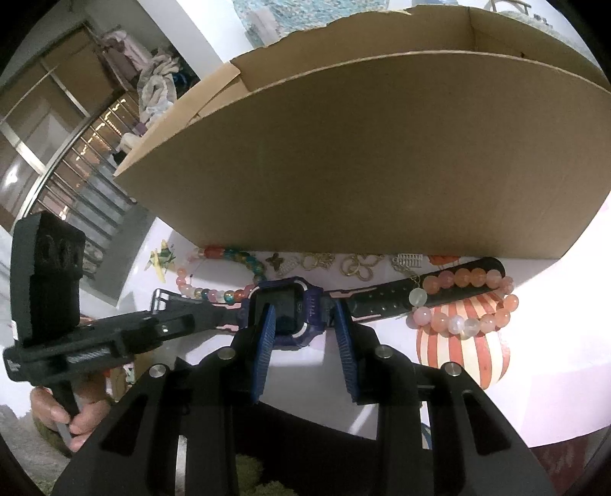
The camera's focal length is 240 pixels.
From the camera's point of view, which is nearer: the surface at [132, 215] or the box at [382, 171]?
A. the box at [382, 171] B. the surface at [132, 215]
A.

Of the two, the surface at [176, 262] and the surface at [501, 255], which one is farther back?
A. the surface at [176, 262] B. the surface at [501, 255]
A.

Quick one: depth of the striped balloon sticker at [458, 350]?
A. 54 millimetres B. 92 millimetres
B.

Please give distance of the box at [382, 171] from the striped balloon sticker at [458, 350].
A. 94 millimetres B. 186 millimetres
A.

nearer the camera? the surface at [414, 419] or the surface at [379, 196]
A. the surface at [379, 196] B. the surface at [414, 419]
B.

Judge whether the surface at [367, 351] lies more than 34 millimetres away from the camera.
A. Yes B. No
A.

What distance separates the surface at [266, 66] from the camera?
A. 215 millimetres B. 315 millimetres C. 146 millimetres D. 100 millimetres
A.

